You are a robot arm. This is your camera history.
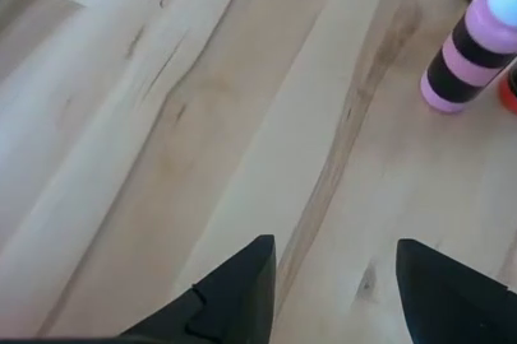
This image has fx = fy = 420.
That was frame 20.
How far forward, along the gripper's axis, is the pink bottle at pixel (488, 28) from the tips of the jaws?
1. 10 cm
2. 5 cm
1
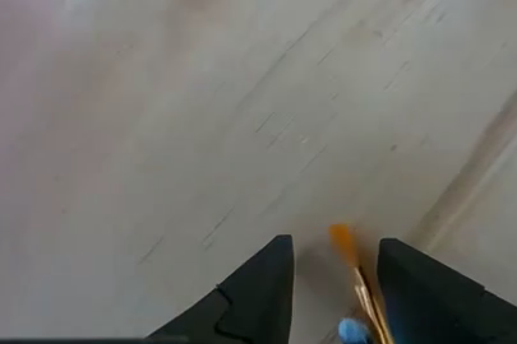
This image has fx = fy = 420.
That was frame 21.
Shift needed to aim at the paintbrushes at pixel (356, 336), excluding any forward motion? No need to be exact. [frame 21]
right: 0 cm and down: 2 cm
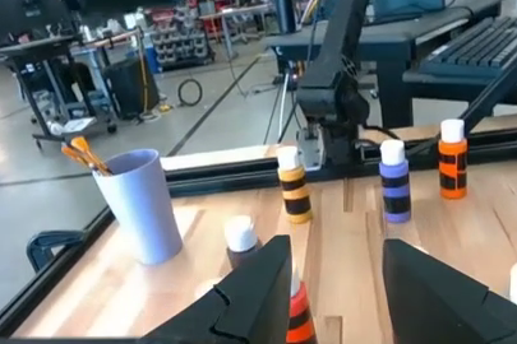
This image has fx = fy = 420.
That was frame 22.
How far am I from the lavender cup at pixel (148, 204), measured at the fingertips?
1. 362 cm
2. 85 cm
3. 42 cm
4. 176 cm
3
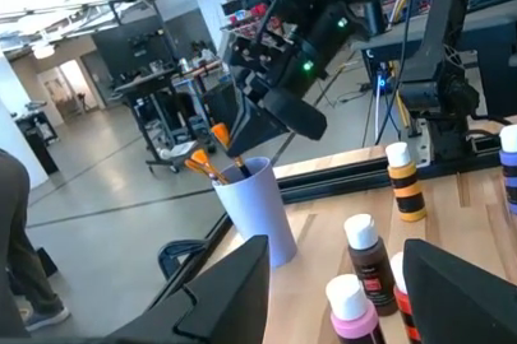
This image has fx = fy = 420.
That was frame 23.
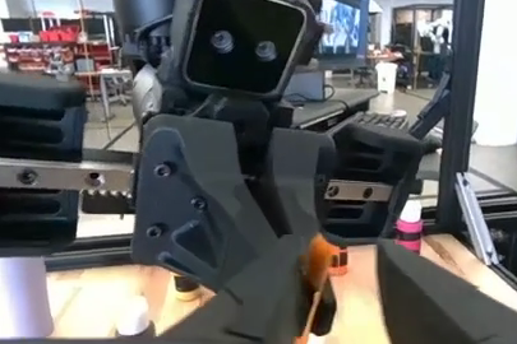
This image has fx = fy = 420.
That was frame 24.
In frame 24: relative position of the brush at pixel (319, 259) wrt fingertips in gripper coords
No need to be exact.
left: 0 cm, down: 1 cm and forward: 1 cm
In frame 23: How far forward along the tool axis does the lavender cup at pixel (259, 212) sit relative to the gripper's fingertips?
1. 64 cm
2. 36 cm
2
